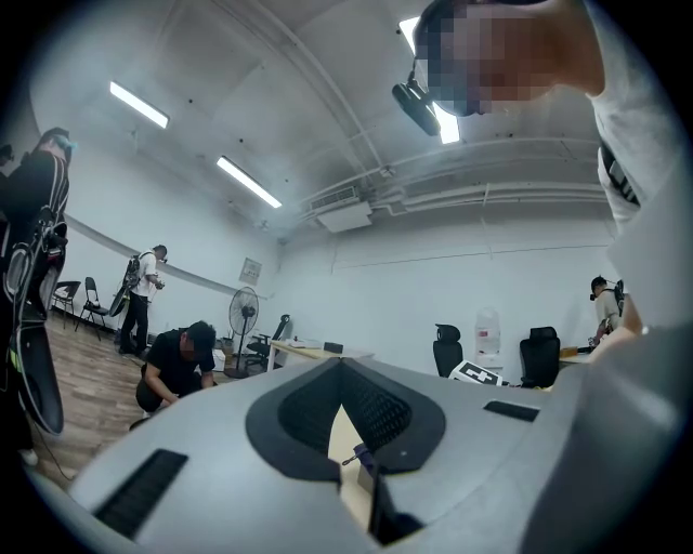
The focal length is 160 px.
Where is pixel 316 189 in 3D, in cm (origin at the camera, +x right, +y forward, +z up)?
(-52.1, 291.3, 169.4)

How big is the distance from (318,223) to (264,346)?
9.377 ft

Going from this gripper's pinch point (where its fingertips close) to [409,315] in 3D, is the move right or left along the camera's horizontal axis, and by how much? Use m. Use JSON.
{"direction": "right", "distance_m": 0.921}

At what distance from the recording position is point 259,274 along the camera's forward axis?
381.3cm

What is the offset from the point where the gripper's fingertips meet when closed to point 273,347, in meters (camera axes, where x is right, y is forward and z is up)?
(-0.881, 1.732, -0.830)

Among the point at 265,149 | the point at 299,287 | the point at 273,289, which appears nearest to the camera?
the point at 265,149

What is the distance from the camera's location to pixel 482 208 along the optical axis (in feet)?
6.566

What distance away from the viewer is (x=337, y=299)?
289.3 centimetres

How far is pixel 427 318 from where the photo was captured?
2.022m

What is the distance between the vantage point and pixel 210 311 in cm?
284.0

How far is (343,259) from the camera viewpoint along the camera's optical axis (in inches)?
122.89

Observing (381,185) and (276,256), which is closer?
(381,185)

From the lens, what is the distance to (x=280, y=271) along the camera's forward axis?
4102 mm

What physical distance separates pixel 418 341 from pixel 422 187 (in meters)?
2.531

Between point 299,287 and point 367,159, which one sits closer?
point 367,159

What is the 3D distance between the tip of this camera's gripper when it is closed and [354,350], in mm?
2381

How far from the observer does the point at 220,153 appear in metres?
2.000

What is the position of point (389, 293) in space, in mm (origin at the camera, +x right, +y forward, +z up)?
(696, 2426, -256)

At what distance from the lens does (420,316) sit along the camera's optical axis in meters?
2.074

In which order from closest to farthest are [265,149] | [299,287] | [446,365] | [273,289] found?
[446,365] → [265,149] → [299,287] → [273,289]

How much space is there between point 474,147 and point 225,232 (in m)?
4.873

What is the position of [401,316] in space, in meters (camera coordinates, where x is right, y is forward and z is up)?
(0.822, 2.220, -0.565)

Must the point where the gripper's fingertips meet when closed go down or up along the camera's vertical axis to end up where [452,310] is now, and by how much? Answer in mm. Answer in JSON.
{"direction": "down", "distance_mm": 379}

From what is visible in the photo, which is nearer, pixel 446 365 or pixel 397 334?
pixel 446 365

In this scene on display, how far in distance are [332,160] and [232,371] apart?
12.539 feet

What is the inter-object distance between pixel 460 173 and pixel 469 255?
4.688ft

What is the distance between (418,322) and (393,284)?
2.268 feet
